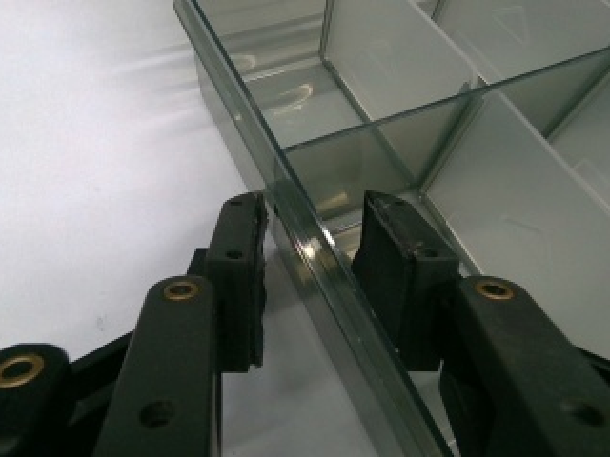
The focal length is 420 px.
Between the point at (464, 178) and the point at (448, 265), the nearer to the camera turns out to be the point at (448, 265).
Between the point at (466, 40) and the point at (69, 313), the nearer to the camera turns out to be the point at (69, 313).
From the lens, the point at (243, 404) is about 3.7 in away.
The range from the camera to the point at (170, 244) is 4.4 in.
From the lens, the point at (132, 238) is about 4.4 in away.
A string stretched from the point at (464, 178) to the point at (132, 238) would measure 3.5 in.
